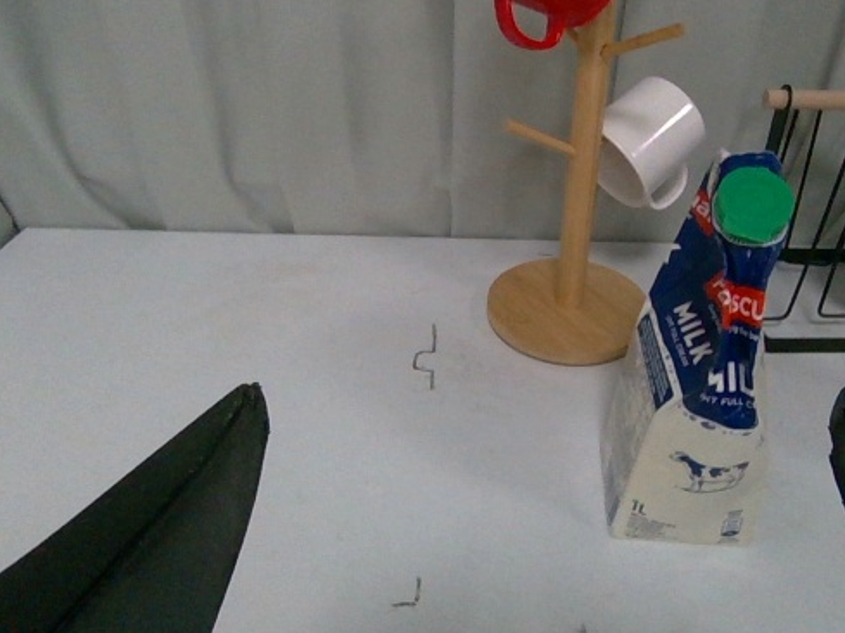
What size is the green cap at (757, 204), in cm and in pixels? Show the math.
True size ≈ 3.0 cm
Edge pixels: (714, 204), (794, 204)
Size in pixels = 794 - 714 = 80 px
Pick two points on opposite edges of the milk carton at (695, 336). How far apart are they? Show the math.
True size ≈ 19.4 cm
Edge pixels: (675, 541), (712, 171)
Size in pixels = √((712 - 675)² + (541 - 171)²) = 372 px
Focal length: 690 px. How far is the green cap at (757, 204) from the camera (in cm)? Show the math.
Depth = focal length · true size / size in pixels = 690 · 3.0 / 80 = 25.9 cm
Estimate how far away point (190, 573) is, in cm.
7.9
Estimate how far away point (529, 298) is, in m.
0.538
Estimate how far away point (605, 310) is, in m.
0.527
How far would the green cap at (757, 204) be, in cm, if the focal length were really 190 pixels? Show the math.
Depth = focal length · true size / size in pixels = 190 · 3.0 / 80 = 7.1 cm
